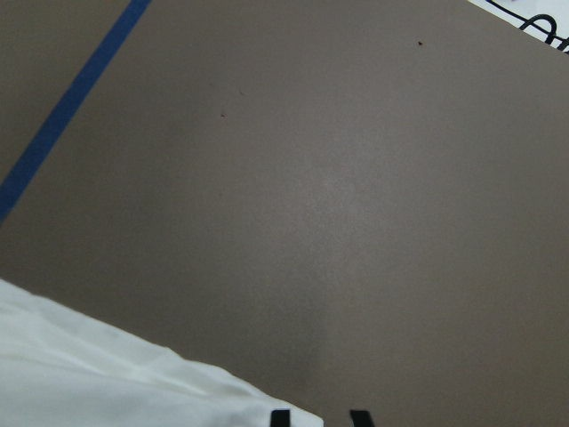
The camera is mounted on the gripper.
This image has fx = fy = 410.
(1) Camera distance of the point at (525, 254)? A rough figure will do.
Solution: 270 millimetres
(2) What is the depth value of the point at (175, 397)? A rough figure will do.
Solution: 173 millimetres
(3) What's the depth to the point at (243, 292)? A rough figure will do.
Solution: 203 millimetres
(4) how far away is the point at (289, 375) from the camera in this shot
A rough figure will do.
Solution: 194 millimetres
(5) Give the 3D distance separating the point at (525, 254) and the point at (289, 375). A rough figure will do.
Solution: 181 millimetres
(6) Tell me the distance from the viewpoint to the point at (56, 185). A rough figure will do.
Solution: 196 millimetres
